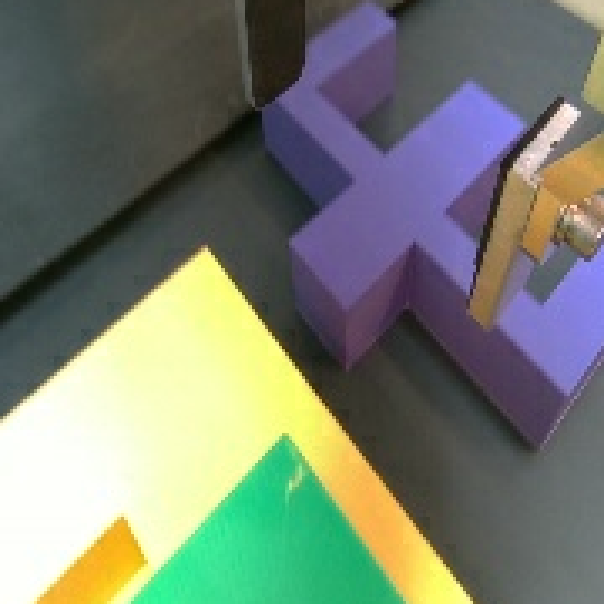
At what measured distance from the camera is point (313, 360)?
19.8cm

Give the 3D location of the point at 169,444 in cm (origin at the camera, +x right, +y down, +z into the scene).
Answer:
(-3.1, 2.5, 12.8)

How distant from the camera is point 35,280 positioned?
0.224m

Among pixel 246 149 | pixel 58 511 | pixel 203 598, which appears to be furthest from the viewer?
pixel 246 149

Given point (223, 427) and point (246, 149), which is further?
point (246, 149)

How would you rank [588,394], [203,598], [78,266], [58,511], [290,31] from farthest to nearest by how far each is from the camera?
[78,266], [588,394], [290,31], [58,511], [203,598]

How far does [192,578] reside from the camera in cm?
8.8

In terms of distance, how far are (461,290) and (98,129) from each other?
153mm

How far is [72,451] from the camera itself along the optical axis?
12.9 cm

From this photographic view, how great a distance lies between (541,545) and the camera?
0.163m

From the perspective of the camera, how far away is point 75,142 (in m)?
0.216

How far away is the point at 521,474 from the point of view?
0.569 ft

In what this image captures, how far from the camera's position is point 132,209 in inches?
9.36

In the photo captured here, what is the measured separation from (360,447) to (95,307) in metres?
0.114

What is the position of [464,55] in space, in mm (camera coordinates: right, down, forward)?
(87, -99, 273)

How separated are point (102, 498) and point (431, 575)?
0.245ft

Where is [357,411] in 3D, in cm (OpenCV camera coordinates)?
(2.0, 2.9, 18.8)

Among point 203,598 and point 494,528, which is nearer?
point 203,598

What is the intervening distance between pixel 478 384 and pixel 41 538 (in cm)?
14.0

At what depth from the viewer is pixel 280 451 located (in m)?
0.097

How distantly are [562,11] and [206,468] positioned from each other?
281 millimetres

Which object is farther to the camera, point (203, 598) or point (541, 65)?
point (541, 65)

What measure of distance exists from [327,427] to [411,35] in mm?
212
